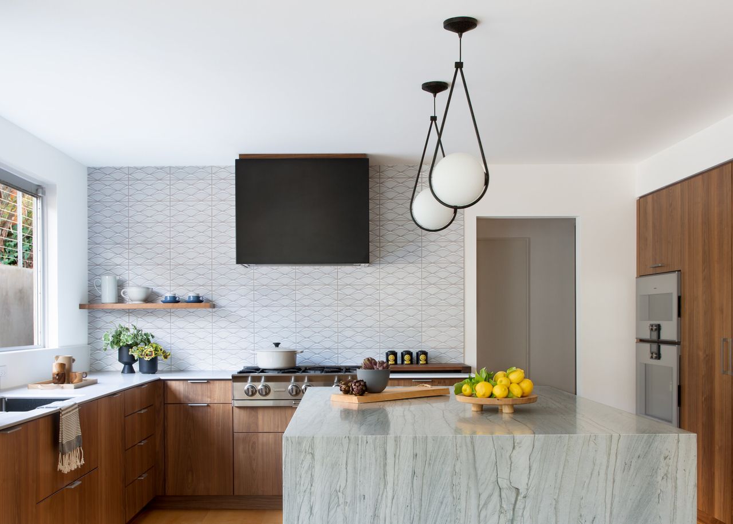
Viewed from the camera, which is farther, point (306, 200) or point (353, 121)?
point (306, 200)

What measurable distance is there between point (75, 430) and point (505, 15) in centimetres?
279

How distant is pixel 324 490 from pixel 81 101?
8.53ft

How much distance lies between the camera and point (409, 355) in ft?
16.4

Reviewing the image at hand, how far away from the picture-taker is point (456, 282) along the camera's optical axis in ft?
17.0

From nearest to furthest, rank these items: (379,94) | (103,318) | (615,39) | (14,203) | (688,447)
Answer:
(688,447) < (615,39) < (379,94) < (14,203) < (103,318)

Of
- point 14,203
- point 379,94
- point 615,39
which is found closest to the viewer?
point 615,39

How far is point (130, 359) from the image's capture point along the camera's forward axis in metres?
4.86

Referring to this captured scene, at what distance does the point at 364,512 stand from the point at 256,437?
248 centimetres

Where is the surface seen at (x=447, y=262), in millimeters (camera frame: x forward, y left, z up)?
(5188, -656, -2)

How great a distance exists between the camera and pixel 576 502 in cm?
223

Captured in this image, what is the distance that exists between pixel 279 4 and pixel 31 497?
92.9 inches

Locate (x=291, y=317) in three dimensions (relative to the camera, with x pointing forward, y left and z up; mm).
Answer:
(5152, 606, -444)

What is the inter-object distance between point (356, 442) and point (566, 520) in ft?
2.56

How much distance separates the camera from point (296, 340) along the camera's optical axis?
16.9 feet

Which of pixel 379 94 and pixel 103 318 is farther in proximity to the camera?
pixel 103 318

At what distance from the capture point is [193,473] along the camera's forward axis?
4.56 meters

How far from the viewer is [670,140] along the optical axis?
443 cm

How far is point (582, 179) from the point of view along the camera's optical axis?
205 inches

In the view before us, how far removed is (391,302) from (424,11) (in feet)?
9.77

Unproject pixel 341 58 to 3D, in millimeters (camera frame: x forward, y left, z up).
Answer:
(2977, 118, 943)

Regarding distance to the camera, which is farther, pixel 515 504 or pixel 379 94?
pixel 379 94

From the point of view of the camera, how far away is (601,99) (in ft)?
11.6
